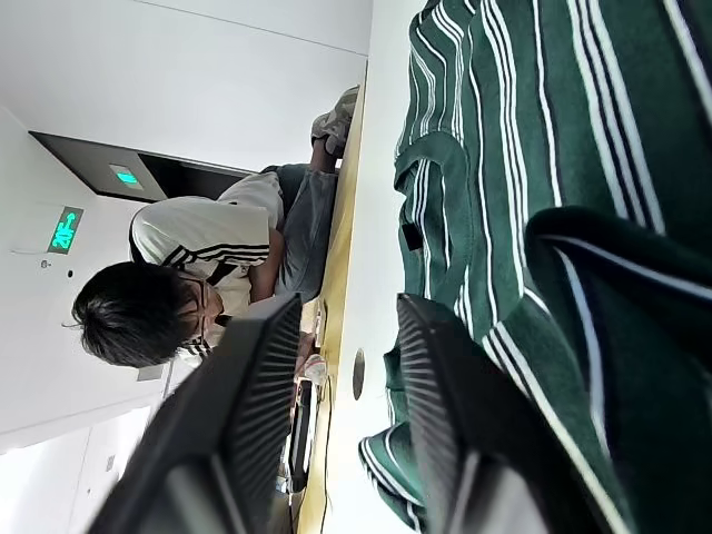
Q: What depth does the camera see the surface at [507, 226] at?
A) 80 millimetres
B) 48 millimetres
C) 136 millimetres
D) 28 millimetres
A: C) 136 millimetres
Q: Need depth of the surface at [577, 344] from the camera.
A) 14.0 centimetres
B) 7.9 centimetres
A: B) 7.9 centimetres
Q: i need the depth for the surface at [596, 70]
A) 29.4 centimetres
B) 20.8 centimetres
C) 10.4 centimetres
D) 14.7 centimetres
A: C) 10.4 centimetres
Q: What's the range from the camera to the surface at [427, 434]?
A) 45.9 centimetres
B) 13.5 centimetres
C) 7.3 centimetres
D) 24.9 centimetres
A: C) 7.3 centimetres
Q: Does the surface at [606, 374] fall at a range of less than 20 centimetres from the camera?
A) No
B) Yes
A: B) Yes
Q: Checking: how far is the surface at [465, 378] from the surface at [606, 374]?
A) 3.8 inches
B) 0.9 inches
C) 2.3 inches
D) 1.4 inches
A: D) 1.4 inches
